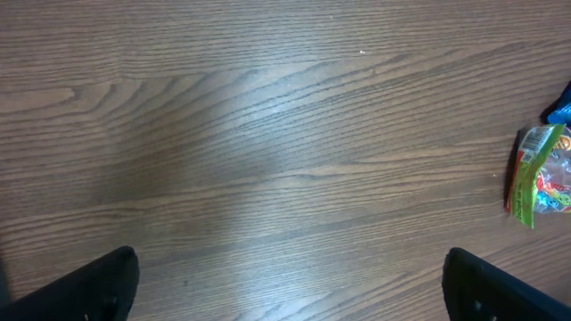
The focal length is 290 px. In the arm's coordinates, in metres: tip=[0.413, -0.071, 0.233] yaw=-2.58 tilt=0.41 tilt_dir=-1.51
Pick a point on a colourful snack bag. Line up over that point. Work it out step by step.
Colourful snack bag: at (540, 192)
Where the gripper would land: (243, 170)
Gap right in the picture ~ 0.391 m
Gap up in the picture ~ -0.034 m
Picture right, in the arm's axes = (cos(yaw), sin(yaw)) = (cos(-2.58), sin(-2.58)) = (-0.846, -0.533)
Picture up, in the arm's axes = (-sin(yaw), cos(yaw)) = (0.533, -0.846)
Move = gap right * picture right + gap up * picture up = 0.391 * (-0.846, -0.533) + (-0.034) * (0.533, -0.846) = (-0.349, -0.180) m
Goal = tip + move = (0.413, -0.071) + (-0.349, -0.180) = (0.064, -0.251) m
Distance to move = sqrt((-0.349)**2 + (-0.180)**2) = 0.393 m
Lined up before the move (within 0.02 m)? 0.393 >= 0.02, so no
